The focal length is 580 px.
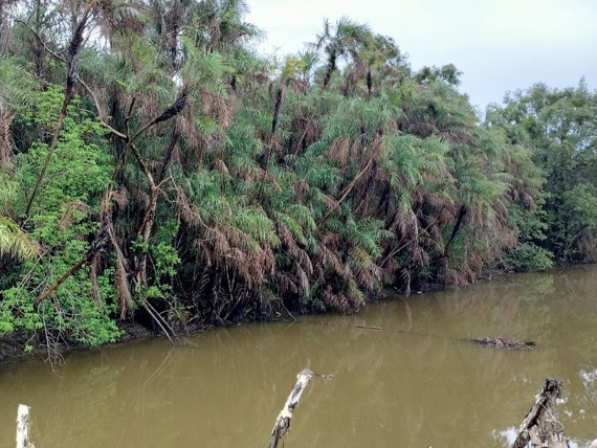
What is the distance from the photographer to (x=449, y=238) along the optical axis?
73.9 ft

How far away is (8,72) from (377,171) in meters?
10.7

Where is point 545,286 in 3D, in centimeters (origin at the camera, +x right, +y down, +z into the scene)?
(1036, 257, 2575)

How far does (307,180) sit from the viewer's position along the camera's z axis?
16579 mm

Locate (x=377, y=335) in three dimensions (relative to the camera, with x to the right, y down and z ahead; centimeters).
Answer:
(205, 289, 1576)

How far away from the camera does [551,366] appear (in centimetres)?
1297

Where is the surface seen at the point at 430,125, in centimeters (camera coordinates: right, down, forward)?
(476, -360, 2127)

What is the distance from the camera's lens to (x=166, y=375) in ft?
38.2

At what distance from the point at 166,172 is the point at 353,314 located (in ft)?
26.1

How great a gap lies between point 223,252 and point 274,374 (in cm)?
285

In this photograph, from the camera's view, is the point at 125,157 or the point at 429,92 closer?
the point at 125,157

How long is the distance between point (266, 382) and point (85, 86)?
697cm

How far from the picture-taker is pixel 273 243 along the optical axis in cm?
1404

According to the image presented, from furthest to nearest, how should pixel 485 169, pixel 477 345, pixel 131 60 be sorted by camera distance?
pixel 485 169
pixel 477 345
pixel 131 60

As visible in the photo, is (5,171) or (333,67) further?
(333,67)

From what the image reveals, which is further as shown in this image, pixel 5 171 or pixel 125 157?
pixel 125 157

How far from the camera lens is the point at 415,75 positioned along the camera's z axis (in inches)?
1110

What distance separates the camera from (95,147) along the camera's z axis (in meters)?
11.3

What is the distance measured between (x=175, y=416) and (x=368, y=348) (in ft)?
20.2

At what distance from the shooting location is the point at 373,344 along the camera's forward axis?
14.8 m

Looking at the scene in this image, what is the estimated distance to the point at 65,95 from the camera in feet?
33.2

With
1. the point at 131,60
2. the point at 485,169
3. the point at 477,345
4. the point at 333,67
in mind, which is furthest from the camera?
the point at 485,169

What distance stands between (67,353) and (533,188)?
914 inches
